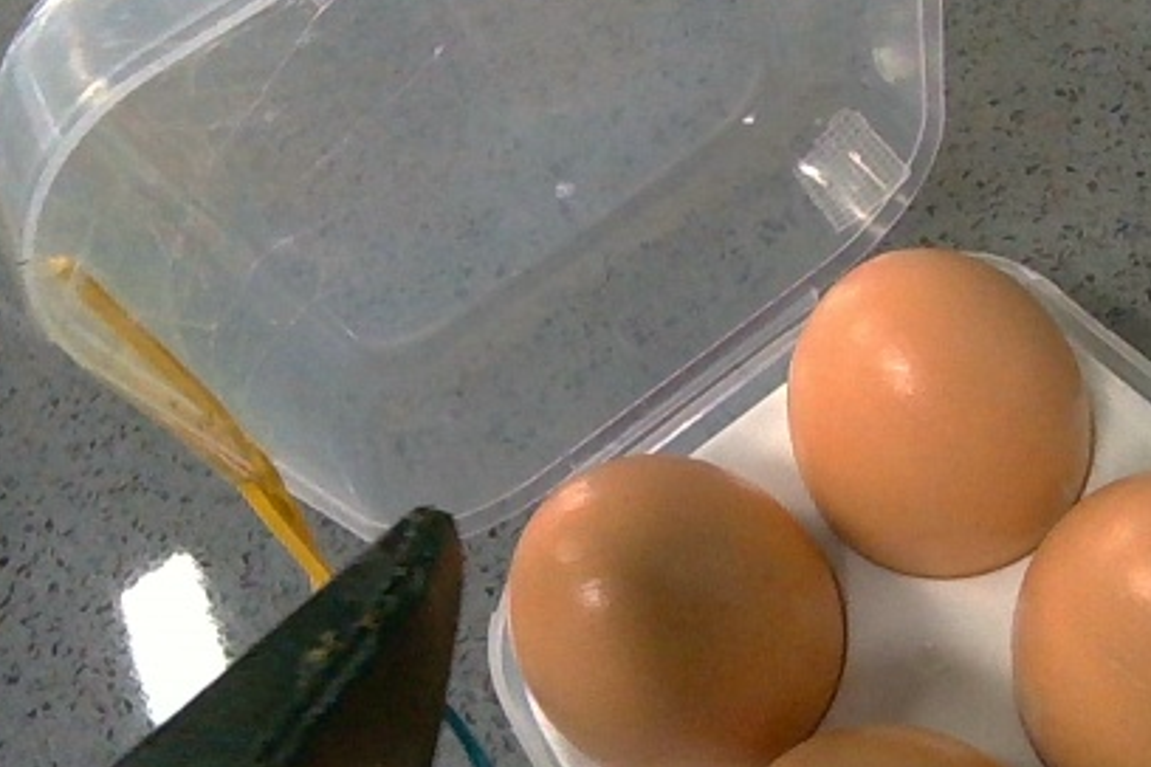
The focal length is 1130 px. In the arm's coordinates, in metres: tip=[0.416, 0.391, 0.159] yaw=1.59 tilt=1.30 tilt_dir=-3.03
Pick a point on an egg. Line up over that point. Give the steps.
Egg: at (672, 599)
Spot straight below the gripper: (886, 698)
Error right in the image: about -0.022 m
Error up in the image: about 0.009 m
Image right, in the arm's axes = (cos(yaw), sin(yaw)) = (cos(1.59), sin(1.59)) = (-0.019, 1.000)
Image up, in the arm's axes = (-sin(yaw), cos(yaw)) = (-1.000, -0.019)
Move = error right * image right + error up * image up = -0.022 * (-0.019, 1.000) + 0.009 * (-1.000, -0.019) = (-0.009, -0.022) m
Goal = tip + move = (0.416, 0.391) + (-0.009, -0.022) = (0.407, 0.369) m
Length of the move = sqrt((-0.009)^2 + (-0.022)^2) = 0.024 m
Lined up before moving (within 0.02 m)? 0.024 >= 0.02, so no
